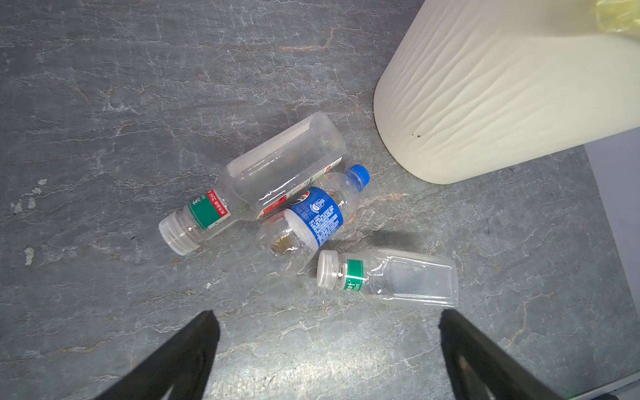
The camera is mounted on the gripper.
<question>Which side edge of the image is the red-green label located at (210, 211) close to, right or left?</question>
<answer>left</answer>
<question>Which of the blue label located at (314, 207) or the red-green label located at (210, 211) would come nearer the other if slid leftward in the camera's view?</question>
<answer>the blue label</answer>
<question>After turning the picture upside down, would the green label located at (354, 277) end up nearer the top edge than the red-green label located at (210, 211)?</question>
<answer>yes</answer>
